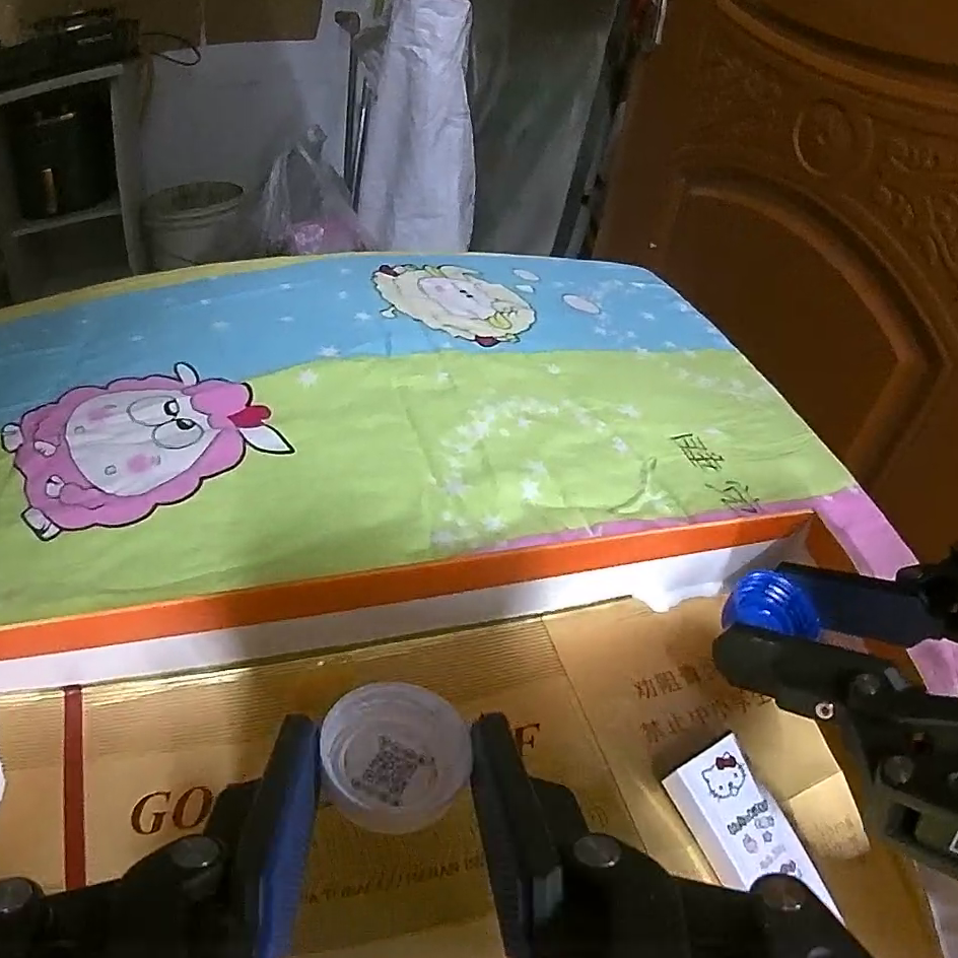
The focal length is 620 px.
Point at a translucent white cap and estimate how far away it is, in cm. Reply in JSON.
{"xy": [396, 756], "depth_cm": 12.0}
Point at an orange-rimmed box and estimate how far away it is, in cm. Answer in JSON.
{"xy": [365, 586], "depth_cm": 16.7}
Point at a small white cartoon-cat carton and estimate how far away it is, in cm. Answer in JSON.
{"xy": [746, 812], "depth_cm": 14.2}
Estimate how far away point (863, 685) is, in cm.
11.2
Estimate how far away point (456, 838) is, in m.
0.149
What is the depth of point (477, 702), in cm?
17.6
